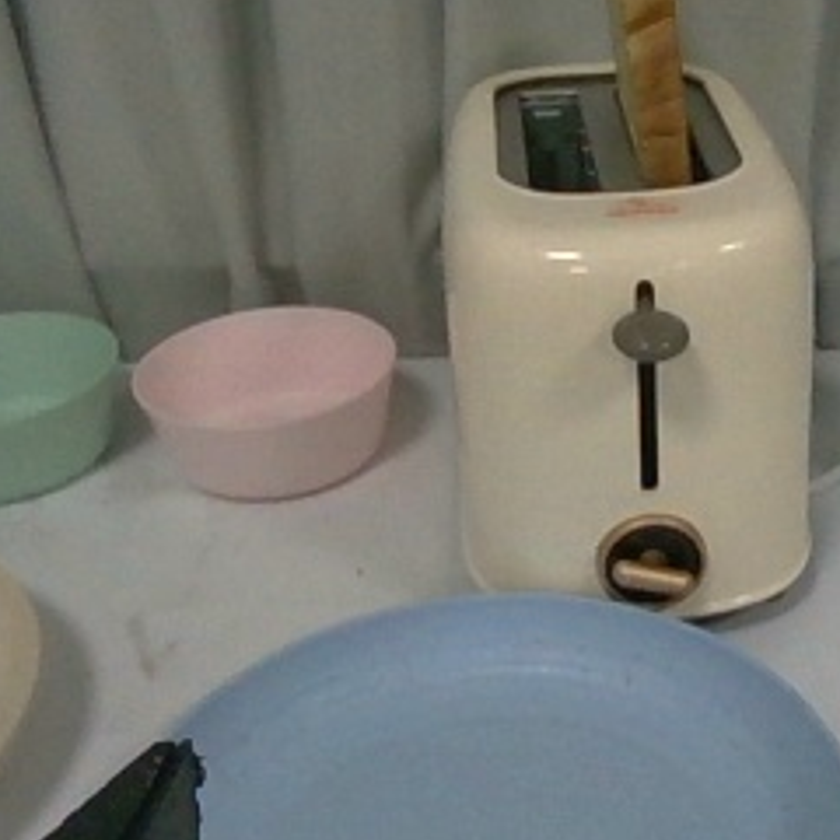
Keeping the camera still, which direction would the cream toaster have to move to be centred left-to-right in the image? Choose left or right.
A: left B: right
A
Is the cream toaster over 0.3 m wide?
A: Yes B: No
B
